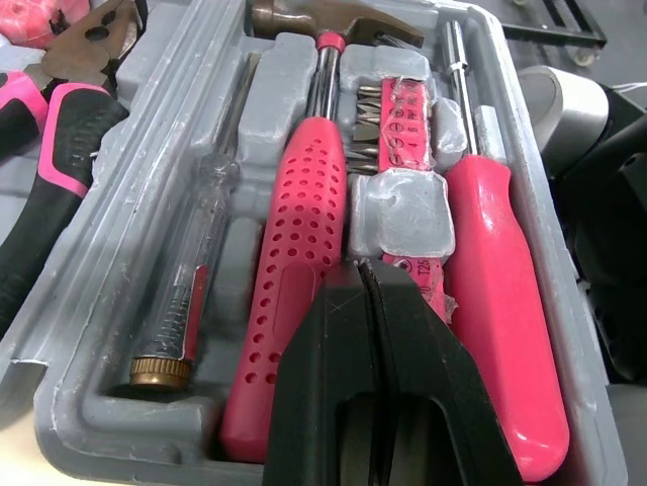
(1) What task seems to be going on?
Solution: Picking up or placing a tool
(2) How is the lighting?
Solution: Bright and fairly even, with some glare
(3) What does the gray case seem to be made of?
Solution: It seems to be made of molded plastic.
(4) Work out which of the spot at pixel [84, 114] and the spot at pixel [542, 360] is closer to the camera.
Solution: the spot at pixel [542, 360]
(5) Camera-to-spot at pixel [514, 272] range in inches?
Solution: around 4.0 inches
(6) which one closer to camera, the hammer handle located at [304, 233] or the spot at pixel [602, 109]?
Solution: the hammer handle located at [304, 233]
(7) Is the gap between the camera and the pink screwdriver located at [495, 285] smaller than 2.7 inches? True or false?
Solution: false
